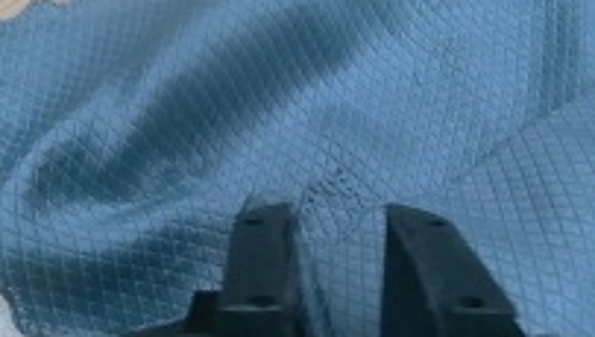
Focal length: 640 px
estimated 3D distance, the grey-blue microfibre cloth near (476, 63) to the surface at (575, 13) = 31 mm
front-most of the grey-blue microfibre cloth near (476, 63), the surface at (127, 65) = the surface at (127, 65)
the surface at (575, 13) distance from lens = 162 mm
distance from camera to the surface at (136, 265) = 106 mm
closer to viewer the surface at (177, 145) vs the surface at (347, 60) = the surface at (177, 145)
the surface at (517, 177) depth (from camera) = 115 mm
